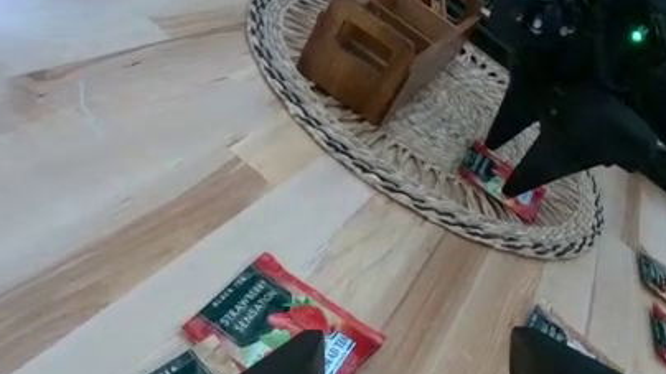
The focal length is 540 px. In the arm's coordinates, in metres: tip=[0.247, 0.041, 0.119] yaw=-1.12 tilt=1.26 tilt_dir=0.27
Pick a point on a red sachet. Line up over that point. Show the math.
Red sachet: pixel (267, 307)
Going straight down, the gripper lands: below the picture
Offset right in the picture ≈ -0.005 m
Offset up in the picture ≈ 0.109 m
Picture right, in the arm's axes = (cos(yaw), sin(yaw)) = (cos(-1.12), sin(-1.12)) = (0.436, -0.900)
Picture up, in the arm's axes = (-sin(yaw), cos(yaw)) = (0.900, 0.436)
Move = offset right × picture right + offset up × picture up = -0.005 × (0.436, -0.900) + 0.109 × (0.900, 0.436) = (0.096, 0.052) m
New position = tip + move = (0.247, 0.041) + (0.096, 0.052) = (0.343, 0.093) m
Length of the move = √(0.096² + 0.052²) = 0.109 m
Lined up before the move (within 0.02 m)? 0.109 ≥ 0.02, so no
